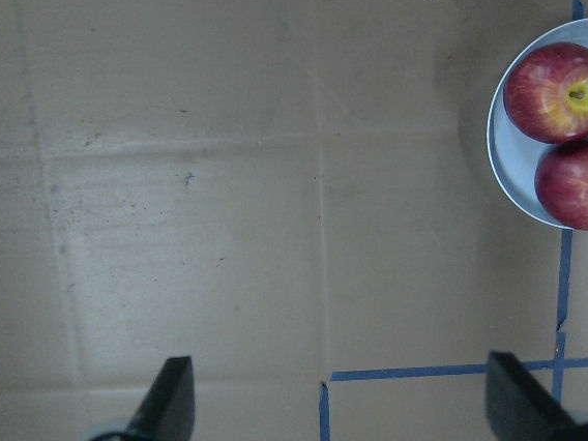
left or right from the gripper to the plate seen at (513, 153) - Right
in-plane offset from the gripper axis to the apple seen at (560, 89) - Right by 180 mm, up by 115 mm
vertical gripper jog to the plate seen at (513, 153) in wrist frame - Up by 65 mm
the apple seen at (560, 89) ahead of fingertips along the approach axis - 214 mm
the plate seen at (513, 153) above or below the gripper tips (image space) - Above
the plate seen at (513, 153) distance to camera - 432 mm
